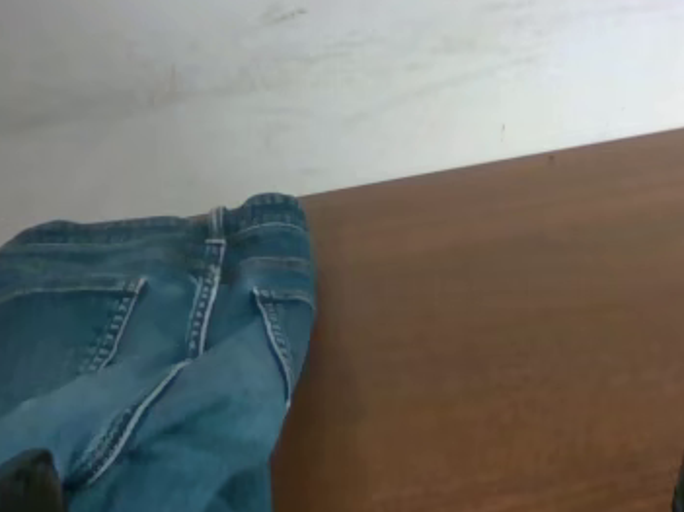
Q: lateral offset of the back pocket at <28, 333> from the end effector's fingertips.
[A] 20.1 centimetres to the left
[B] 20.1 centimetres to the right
A
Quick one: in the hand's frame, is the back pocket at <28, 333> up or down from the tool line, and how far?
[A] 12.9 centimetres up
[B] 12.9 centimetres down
B
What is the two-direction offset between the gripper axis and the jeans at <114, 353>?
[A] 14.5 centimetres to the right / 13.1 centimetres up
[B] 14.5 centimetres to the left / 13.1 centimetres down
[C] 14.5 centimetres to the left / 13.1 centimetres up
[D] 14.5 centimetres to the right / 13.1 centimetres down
B
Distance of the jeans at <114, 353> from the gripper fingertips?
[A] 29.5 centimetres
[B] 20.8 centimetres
A
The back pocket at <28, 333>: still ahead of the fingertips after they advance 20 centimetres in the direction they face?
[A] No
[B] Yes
B
